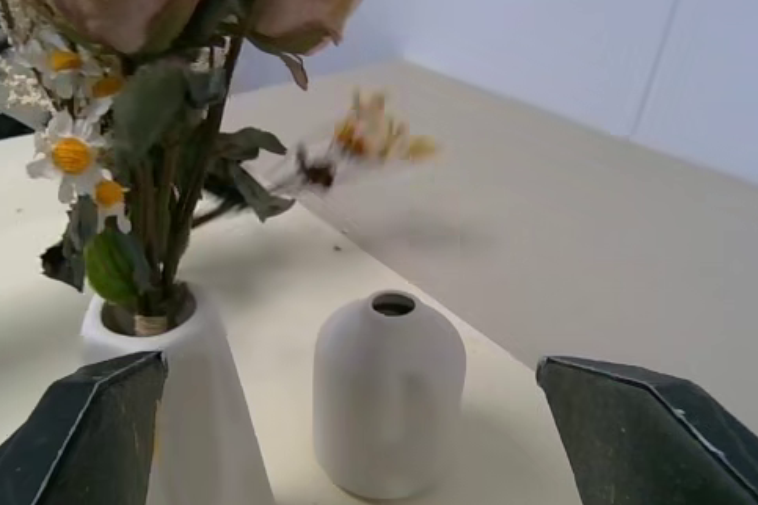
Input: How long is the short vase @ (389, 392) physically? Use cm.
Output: 10.1 centimeters
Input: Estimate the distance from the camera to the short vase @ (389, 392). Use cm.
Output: 26.4 centimeters
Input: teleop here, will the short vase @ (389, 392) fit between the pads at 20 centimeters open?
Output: yes
